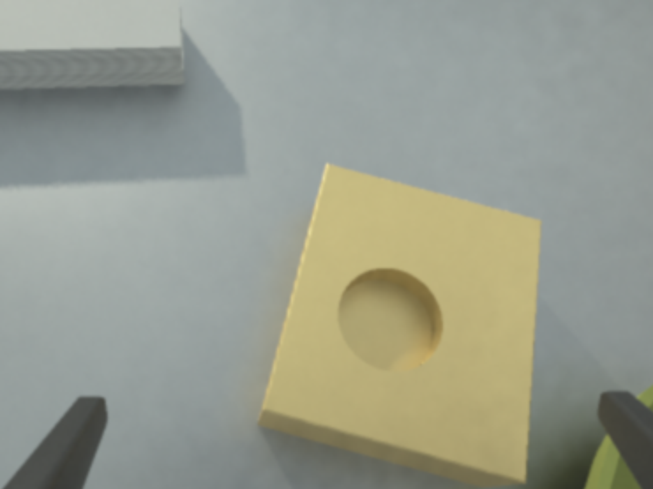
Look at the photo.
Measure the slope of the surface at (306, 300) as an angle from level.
approximately 0°
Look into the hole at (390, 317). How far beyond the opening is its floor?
approximately 1.0 centimeters
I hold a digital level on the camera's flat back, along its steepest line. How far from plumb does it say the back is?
approximately 65°
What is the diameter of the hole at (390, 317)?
approximately 2.9 centimeters
